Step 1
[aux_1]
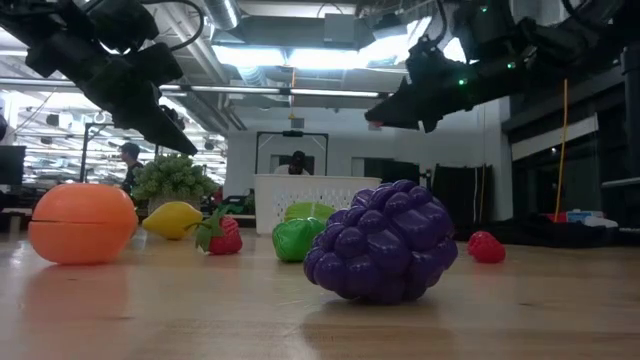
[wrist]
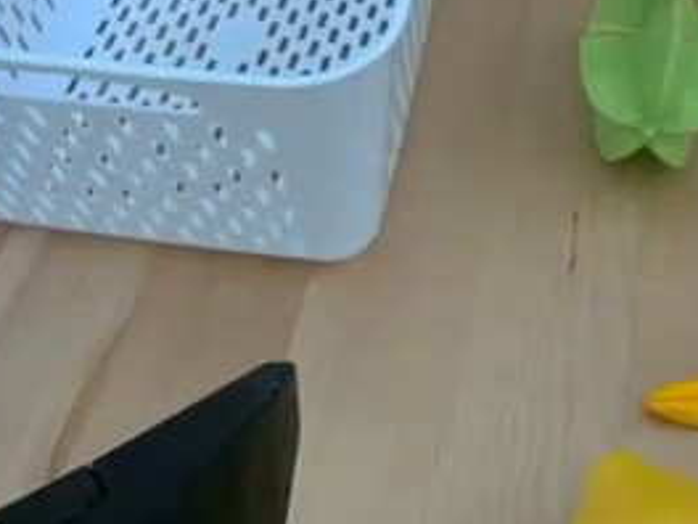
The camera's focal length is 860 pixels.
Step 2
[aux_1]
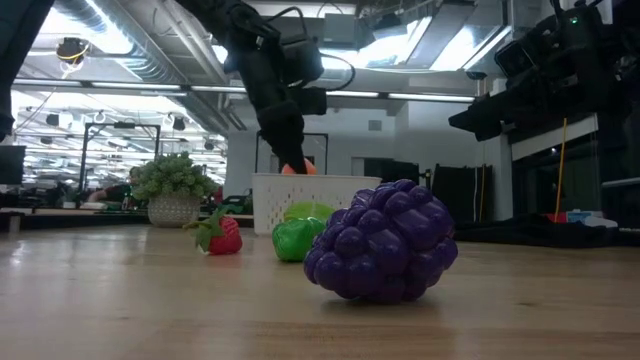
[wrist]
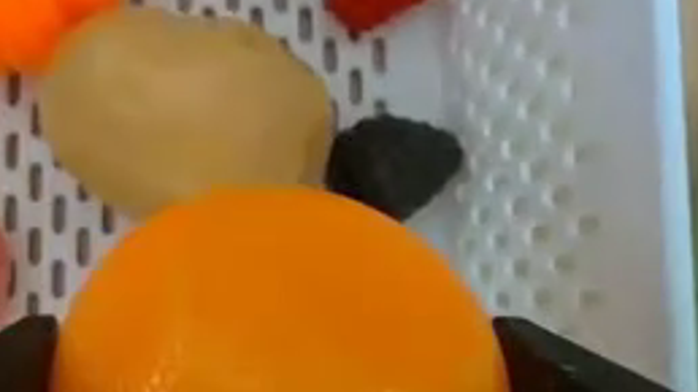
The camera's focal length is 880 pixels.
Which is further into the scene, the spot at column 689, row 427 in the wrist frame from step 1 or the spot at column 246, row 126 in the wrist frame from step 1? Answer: The spot at column 689, row 427 in the wrist frame from step 1
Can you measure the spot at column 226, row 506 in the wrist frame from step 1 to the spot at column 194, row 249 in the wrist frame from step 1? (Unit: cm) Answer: 18.3 cm
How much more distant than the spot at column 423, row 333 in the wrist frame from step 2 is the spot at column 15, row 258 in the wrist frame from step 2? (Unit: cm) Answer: 9.5 cm
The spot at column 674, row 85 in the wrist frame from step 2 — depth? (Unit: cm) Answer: 12.3 cm
